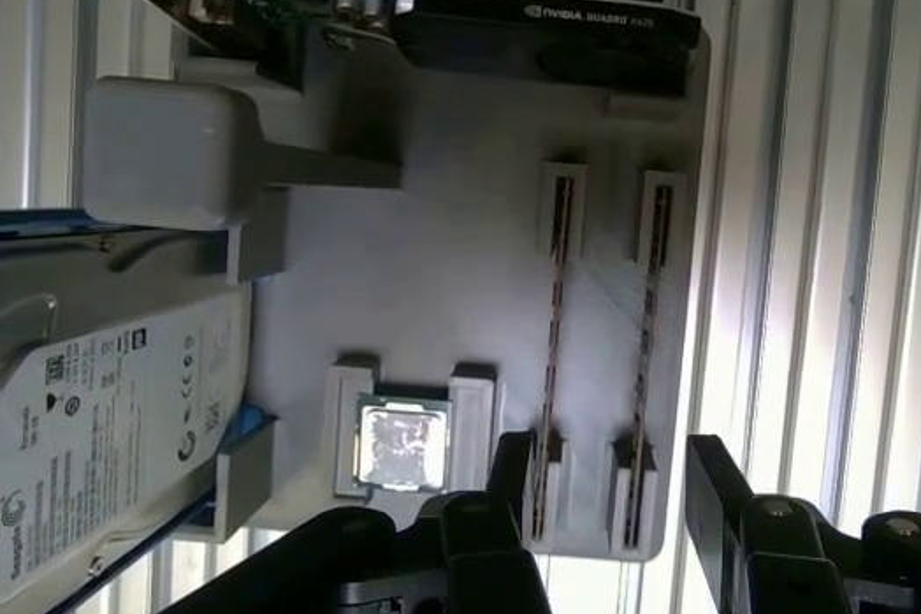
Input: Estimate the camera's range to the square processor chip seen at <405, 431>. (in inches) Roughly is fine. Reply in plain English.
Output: Looking through the camera, the square processor chip seen at <405, 431> is about 10 inches away.
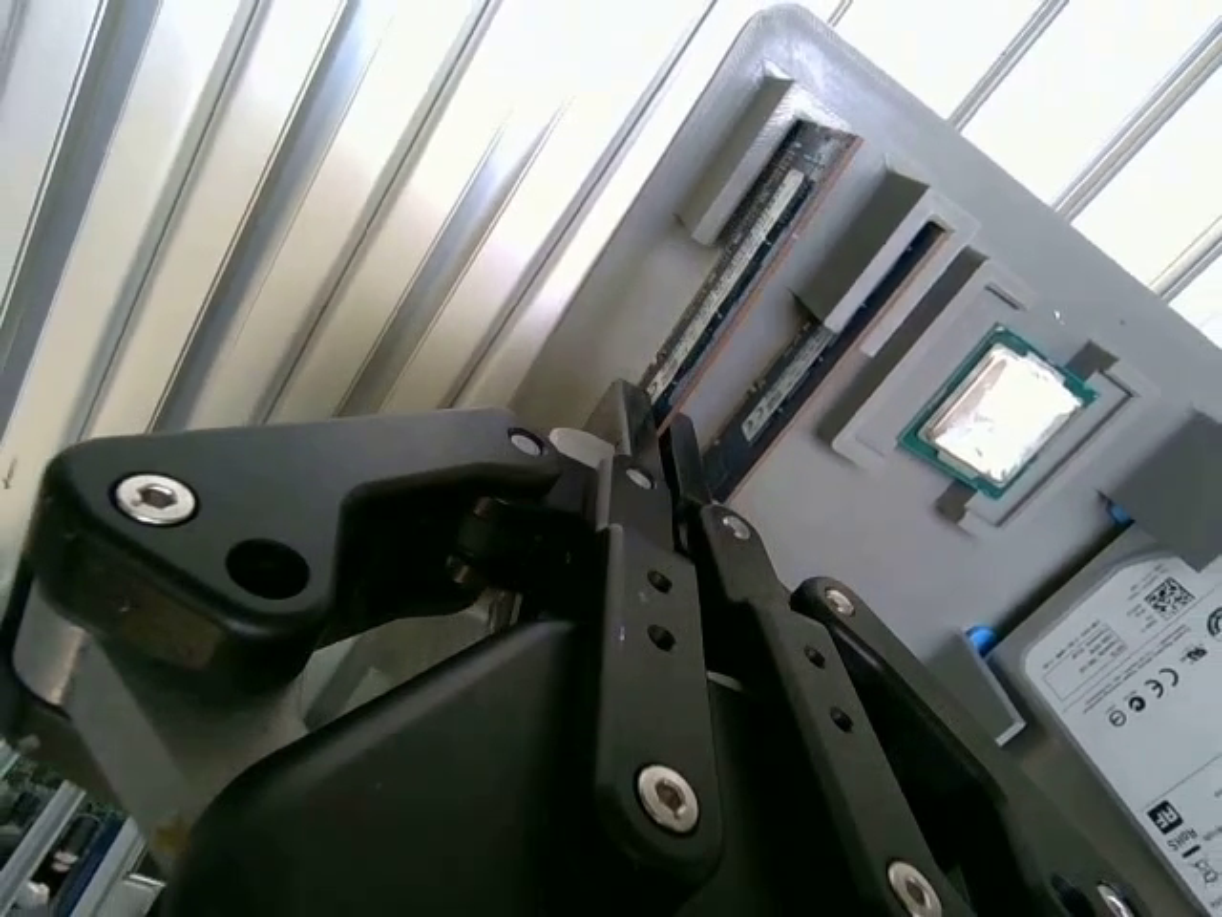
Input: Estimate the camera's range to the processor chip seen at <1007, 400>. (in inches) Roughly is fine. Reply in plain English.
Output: Looking through the camera, the processor chip seen at <1007, 400> is about 7 inches away.
